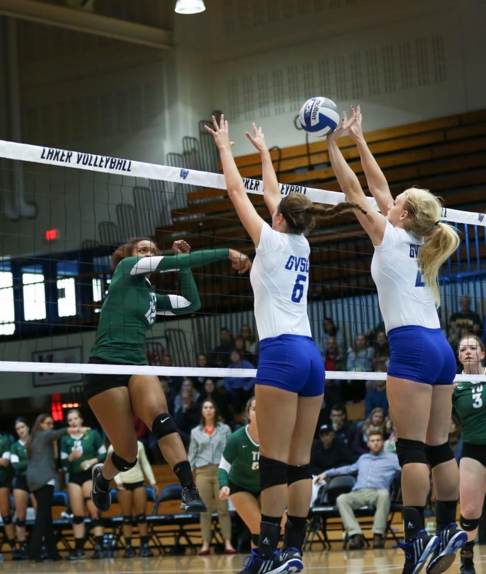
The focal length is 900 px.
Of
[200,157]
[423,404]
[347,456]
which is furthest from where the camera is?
[200,157]

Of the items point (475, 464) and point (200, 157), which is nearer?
point (475, 464)

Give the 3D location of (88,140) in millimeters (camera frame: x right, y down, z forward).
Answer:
(-3484, -3290, 20359)

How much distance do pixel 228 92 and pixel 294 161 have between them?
2.79m

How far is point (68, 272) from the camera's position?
20547 mm

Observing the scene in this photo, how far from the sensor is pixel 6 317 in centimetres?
1881

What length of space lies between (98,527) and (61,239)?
746cm

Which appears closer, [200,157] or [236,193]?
[236,193]

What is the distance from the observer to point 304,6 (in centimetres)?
1922

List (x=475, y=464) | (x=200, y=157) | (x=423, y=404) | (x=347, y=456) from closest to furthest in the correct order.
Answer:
(x=423, y=404) < (x=475, y=464) < (x=347, y=456) < (x=200, y=157)

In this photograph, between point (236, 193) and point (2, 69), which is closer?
point (236, 193)

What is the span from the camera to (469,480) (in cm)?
679

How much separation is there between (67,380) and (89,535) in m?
5.42

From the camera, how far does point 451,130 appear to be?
55.8 ft

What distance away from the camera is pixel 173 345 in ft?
57.1

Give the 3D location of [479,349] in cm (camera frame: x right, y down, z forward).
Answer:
(183, 48, 698)

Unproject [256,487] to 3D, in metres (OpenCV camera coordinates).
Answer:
(0.11, 1.67, 7.55)

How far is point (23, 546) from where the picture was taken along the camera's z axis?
45.0ft

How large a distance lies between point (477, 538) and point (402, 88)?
33.4ft

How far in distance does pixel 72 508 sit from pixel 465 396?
24.8 ft

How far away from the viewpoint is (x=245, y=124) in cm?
2000

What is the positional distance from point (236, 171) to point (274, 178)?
253mm

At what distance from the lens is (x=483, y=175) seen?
1608cm
